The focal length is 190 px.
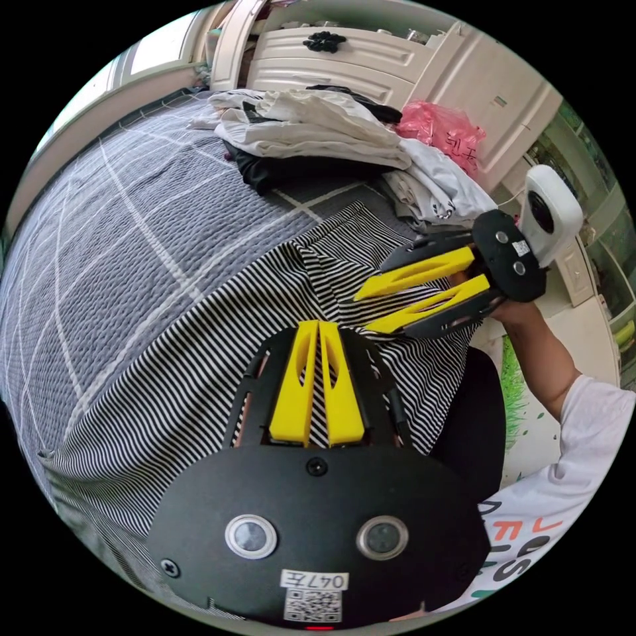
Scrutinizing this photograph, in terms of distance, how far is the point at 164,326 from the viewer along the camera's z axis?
5.77 inches

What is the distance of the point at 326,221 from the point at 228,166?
229 millimetres

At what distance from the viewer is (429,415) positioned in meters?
0.182

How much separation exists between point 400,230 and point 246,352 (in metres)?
0.314

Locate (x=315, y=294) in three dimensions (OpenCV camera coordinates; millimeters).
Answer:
(-5, -31, 191)

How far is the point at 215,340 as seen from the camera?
151mm

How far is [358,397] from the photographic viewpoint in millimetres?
75

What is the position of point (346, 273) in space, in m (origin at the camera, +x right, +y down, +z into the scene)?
(0.030, -0.059, 0.209)

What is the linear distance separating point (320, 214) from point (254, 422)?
10.82 inches

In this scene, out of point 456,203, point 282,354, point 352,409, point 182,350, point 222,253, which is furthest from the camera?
point 456,203

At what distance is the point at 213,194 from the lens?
0.214 metres

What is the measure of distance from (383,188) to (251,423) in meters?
0.439

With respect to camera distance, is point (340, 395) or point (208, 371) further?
point (208, 371)

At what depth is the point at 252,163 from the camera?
0.650ft

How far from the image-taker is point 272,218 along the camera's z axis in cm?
22.4

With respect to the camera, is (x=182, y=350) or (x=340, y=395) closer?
(x=340, y=395)

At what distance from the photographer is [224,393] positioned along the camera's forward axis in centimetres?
13.8

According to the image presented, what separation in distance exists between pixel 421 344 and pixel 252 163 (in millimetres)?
337

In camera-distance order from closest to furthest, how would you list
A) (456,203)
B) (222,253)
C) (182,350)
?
(182,350)
(222,253)
(456,203)

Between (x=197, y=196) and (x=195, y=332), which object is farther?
(x=197, y=196)

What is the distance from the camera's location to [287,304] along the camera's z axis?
18.0 centimetres

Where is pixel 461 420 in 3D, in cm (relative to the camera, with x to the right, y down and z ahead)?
(21.4, 14.5, 21.1)
